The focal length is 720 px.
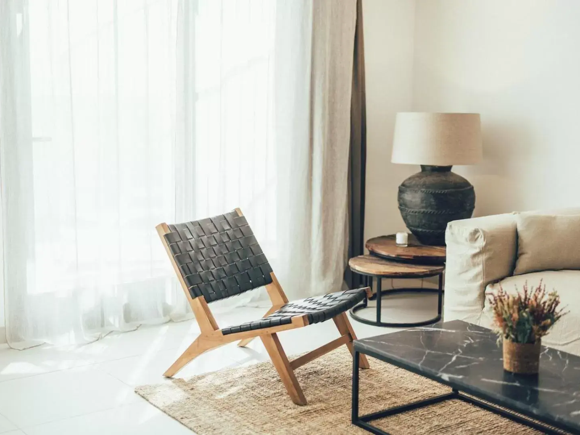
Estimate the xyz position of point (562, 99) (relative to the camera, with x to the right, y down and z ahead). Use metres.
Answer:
(1.55, -0.67, 4.08)

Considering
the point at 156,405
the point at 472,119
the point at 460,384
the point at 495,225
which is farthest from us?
the point at 472,119

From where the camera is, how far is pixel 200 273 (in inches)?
126

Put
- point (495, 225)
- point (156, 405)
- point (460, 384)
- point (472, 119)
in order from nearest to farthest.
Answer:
point (460, 384) → point (156, 405) → point (495, 225) → point (472, 119)

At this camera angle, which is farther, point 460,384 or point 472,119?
point 472,119

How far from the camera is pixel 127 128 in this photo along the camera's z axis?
12.5 ft

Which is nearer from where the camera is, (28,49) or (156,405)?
(156,405)

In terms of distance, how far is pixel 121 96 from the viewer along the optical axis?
3.77 m

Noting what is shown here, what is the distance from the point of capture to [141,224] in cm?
393

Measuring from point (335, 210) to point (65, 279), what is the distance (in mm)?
1775

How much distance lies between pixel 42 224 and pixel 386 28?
265 centimetres

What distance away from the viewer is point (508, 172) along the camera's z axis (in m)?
4.43

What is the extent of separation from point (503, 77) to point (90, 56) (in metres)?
2.45

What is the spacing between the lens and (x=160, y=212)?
400 centimetres

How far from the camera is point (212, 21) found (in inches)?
160

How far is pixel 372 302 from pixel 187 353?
177 cm

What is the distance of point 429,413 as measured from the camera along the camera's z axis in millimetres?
2787

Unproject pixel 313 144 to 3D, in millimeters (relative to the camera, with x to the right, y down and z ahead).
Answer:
(146, -460, 4510)

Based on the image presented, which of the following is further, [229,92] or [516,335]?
[229,92]

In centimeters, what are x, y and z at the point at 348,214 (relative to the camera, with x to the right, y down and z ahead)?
(39, -2, 477)

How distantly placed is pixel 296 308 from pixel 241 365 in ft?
1.49

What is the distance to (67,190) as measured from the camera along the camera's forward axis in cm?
363

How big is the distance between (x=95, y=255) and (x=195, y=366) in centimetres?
87
